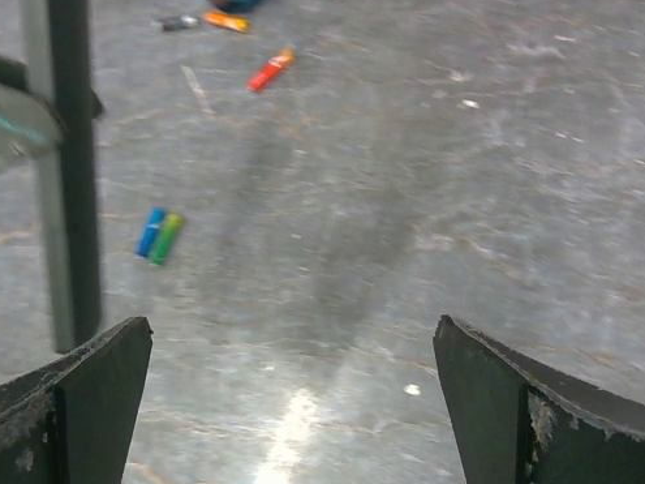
depth of the point at [84, 459] - 0.099 metres
the point at [145, 106] / the point at [84, 459] distance - 0.417 metres
true distance the point at [343, 367] to the point at [335, 163] - 0.151 metres
distance between the point at [529, 403] and the point at [511, 25] - 0.358 metres
the point at [335, 163] depth value - 0.388 metres
the point at [343, 367] distance from lens - 0.339 metres
the point at [511, 25] vs the point at [529, 403] nearer - The point at [529, 403]
